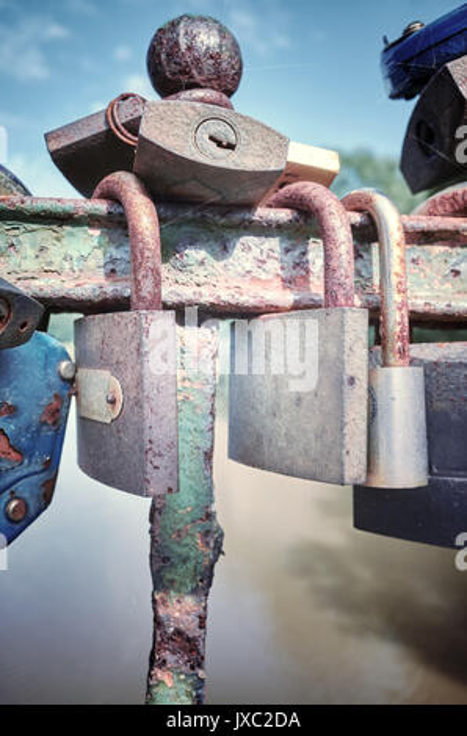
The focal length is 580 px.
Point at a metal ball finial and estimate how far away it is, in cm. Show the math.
Location: (193, 57)
Edge pixels: (148, 55), (240, 58)
Size in pixels = √((240 − 148)² + (58 − 55)²) = 92 px
Real size ≈ 2.9 cm
Depth = focal length × real size ÷ size in pixels = 580 × 2.9 ÷ 92 = 18.3 cm
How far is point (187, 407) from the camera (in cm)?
15.2
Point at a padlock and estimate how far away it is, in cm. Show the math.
Location: (129, 367)
Edge pixels: (129, 492), (132, 176)
Size in pixels = √((132 − 129)² + (492 − 176)²) = 316 px
Real size ≈ 7.2 cm
Depth = focal length × real size ÷ size in pixels = 580 × 7.2 ÷ 316 = 13.2 cm
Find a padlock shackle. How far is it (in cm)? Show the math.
Location: (387, 273)
Edge pixels: (373, 190), (401, 365)
Size in pixels = √((401 − 373)² + (365 − 190)²) = 177 px
Real size ≈ 4.4 cm
Depth = focal length × real size ÷ size in pixels = 580 × 4.4 ÷ 177 = 14.4 cm
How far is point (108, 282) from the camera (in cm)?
15.2
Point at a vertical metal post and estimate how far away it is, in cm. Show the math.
Location: (187, 534)
Edge pixels: (174, 703), (202, 328)
Size in pixels = √((202 − 174)² + (703 − 328)²) = 376 px
Real size ≈ 9.8 cm
Depth = focal length × real size ÷ size in pixels = 580 × 9.8 ÷ 376 = 15.1 cm
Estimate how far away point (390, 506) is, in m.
0.162
